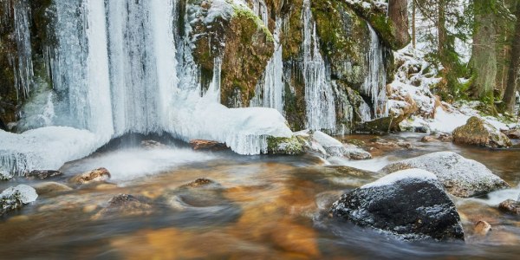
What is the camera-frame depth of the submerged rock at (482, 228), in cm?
346.5
